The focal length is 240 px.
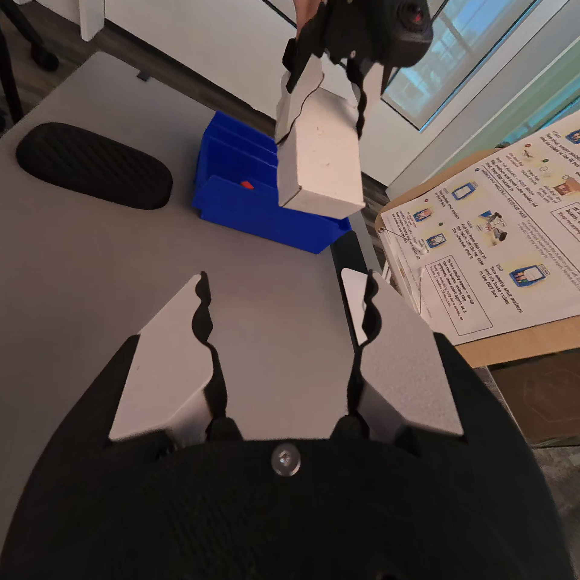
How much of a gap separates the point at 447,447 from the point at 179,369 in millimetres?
73

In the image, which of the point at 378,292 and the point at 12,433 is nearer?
the point at 378,292

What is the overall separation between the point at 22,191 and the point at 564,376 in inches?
116.73

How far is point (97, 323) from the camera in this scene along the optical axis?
11.00 inches

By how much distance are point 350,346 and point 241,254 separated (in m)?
0.272

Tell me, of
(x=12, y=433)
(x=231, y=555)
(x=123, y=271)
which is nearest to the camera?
(x=231, y=555)

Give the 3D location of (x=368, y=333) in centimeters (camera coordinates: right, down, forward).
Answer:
(3.3, 1.8, 10.3)

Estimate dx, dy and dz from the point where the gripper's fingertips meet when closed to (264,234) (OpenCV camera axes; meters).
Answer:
(-0.050, -0.098, 0.335)

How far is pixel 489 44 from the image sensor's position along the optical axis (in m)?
2.370

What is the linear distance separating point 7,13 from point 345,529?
2.192 meters

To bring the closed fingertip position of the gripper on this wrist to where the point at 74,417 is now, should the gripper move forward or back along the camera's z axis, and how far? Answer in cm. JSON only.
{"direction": "back", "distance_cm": 9.1}

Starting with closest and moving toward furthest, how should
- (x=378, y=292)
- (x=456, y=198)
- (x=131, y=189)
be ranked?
(x=378, y=292)
(x=131, y=189)
(x=456, y=198)

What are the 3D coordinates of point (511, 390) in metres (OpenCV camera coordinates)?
(1.899, 0.862, 2.083)

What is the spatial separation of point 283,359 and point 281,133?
31.7 centimetres

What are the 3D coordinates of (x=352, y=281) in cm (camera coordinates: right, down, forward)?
(14.7, -2.1, 57.6)

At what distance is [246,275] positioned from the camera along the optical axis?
0.428 metres

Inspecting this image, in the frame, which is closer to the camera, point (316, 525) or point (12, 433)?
point (316, 525)

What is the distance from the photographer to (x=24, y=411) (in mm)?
217

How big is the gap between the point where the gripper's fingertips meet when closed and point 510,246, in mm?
365

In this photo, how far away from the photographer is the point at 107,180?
1.188ft

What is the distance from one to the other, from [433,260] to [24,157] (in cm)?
60.4

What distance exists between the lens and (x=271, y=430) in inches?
12.44

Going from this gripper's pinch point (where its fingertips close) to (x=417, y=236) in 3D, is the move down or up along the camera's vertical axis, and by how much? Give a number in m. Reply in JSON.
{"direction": "up", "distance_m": 0.082}

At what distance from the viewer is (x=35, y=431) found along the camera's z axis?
0.703 feet

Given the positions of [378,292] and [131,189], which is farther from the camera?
[131,189]

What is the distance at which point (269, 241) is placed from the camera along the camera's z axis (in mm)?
505

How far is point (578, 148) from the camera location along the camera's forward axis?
1.115 ft
